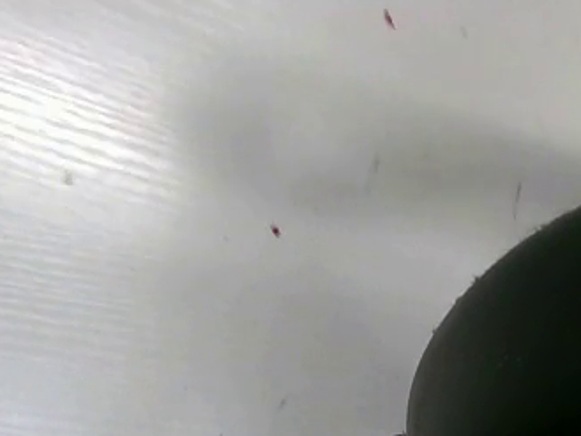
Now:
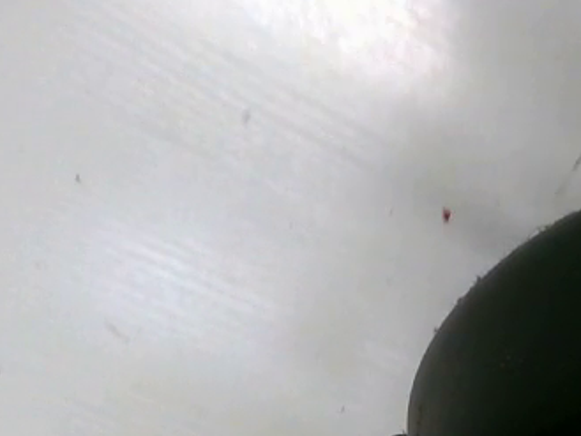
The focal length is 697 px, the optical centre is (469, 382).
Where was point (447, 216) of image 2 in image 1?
[276, 231]
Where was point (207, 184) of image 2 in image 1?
[41, 246]
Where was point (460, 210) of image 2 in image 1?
[288, 223]
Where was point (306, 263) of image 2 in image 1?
[156, 302]
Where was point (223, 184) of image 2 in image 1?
[57, 243]
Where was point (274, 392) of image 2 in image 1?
out of view
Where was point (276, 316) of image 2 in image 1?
[136, 360]
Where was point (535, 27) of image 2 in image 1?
[315, 59]
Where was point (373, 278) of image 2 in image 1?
[223, 301]
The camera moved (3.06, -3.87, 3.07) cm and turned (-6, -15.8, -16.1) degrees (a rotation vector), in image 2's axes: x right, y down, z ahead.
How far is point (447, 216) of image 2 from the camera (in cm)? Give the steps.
Same point in image 1: (276, 231)
Lens distortion: small
With the camera's turn undone = (276, 231) rotated by (6, 15.8, 16.1) degrees = (527, 137)
Parallax in x = 527 - 447 = 80 px
Pixels from centre = 527 - 469 = 58 px
Depth = (focal length · move right - pixels from centre · move ahead) / parallax = (697 · 3.06 - 58 · 3.07) / 80 = (2132.82 - 178.06) / 80 = 1954.76 / 80 = 24.4 cm
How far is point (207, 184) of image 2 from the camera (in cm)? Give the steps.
Same point in image 1: (41, 246)
Lens distortion: too large to triangulate
Estimated depth ≈ 24.0 cm
